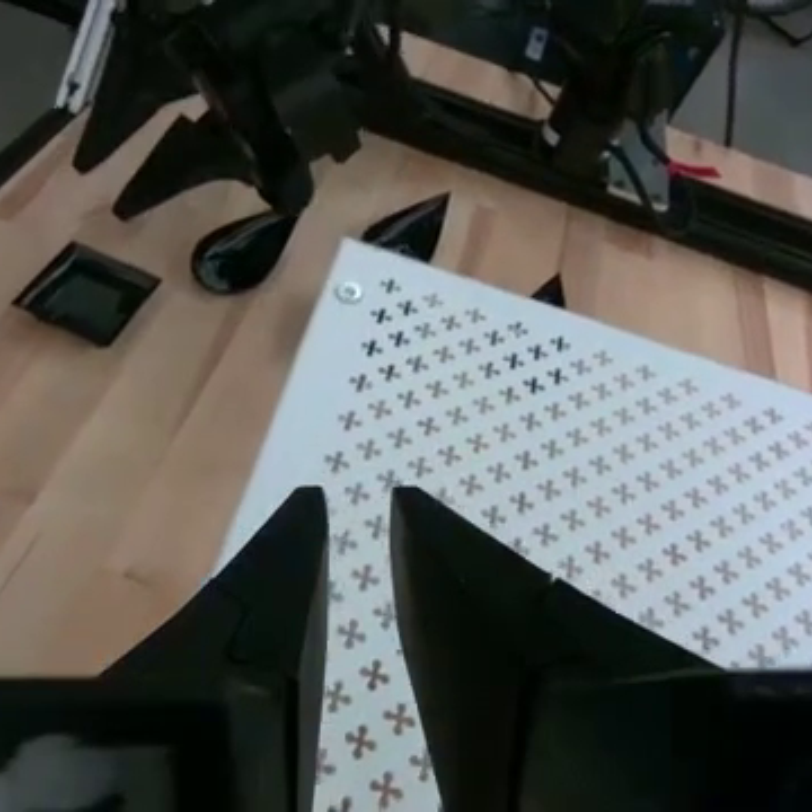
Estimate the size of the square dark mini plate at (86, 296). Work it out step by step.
Real size ≈ 5.9 cm
Edge pixels: (41, 273), (134, 314)
Apparent size = √((134 - 41)² + (314 - 273)²) = 102 px
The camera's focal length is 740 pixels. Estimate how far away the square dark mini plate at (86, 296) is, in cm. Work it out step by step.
Distance from the camera = focal length · real size / apparent size = 740 · 5.9 / 102 = 42.8 cm
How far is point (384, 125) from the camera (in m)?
0.59
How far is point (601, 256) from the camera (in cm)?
55.3
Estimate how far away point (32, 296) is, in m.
0.42
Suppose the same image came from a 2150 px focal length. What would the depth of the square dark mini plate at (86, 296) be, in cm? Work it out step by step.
Distance from the camera = focal length · real size / apparent size = 2150 · 5.9 / 102 = 124.4 cm
